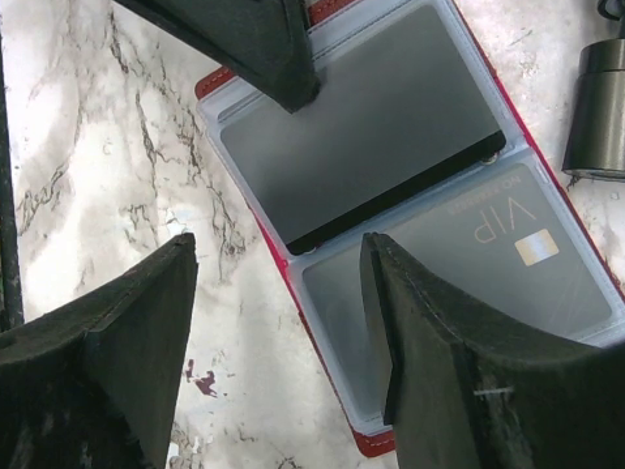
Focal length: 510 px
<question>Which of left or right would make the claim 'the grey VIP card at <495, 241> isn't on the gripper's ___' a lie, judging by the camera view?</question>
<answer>right</answer>
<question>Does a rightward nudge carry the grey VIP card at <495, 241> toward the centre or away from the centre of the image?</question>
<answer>away from the centre</answer>
